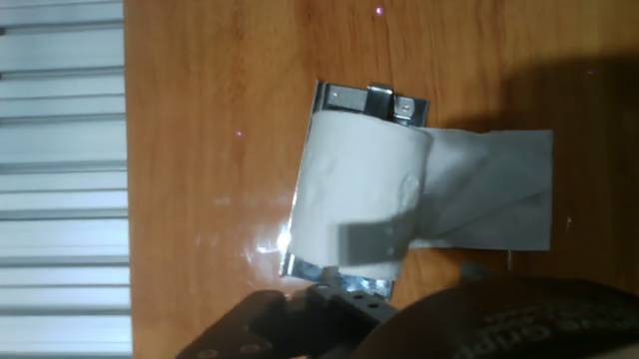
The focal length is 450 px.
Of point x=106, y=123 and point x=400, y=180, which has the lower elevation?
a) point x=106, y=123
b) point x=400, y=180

a

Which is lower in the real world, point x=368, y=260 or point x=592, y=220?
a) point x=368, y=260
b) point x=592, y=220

b

